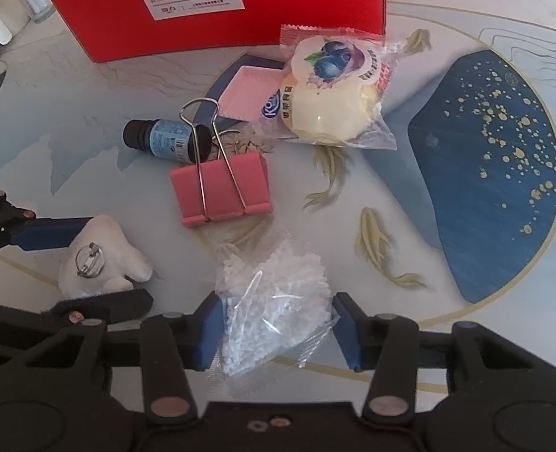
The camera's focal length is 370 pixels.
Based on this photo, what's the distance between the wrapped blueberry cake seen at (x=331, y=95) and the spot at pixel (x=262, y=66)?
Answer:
99 mm
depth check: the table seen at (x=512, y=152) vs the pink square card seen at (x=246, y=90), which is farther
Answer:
the pink square card
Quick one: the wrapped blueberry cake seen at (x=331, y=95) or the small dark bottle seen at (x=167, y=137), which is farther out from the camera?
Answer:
the small dark bottle
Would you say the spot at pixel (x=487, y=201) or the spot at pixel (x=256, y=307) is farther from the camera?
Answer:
the spot at pixel (x=487, y=201)
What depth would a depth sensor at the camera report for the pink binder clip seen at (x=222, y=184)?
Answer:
186 mm
